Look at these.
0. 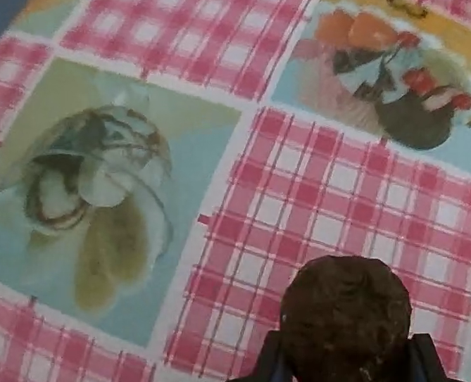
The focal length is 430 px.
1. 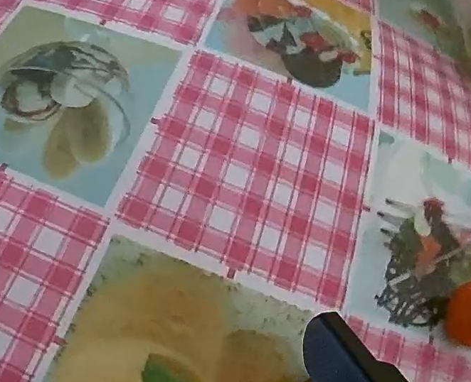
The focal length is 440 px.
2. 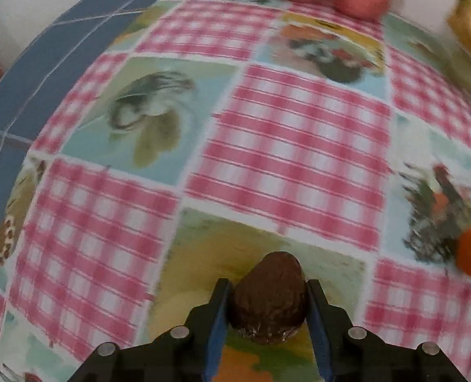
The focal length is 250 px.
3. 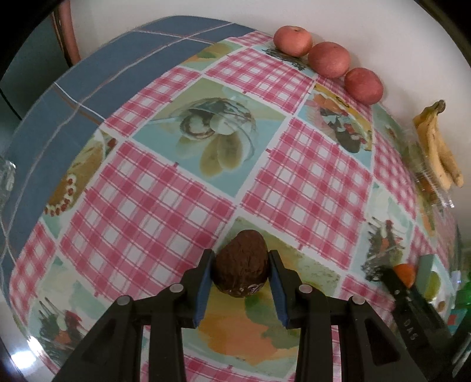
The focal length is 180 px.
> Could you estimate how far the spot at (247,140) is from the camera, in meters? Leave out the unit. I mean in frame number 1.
0.238
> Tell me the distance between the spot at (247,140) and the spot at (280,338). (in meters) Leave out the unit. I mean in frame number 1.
0.105
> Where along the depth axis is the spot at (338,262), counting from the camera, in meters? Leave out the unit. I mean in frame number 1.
0.220
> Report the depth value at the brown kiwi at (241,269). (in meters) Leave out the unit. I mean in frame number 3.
0.094
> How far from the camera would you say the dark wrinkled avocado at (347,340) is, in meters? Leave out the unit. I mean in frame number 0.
0.094
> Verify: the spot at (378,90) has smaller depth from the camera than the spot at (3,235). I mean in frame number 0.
No.
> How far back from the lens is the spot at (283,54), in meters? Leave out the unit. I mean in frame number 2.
0.195
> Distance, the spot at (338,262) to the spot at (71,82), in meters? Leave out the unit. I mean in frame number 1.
0.174
